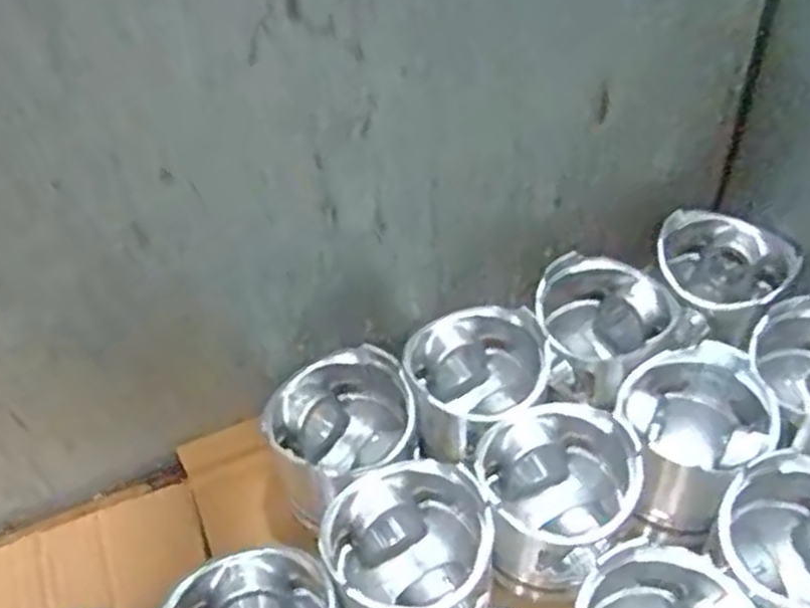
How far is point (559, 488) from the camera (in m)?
0.432
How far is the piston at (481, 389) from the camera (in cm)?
51.6
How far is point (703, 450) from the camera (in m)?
0.448
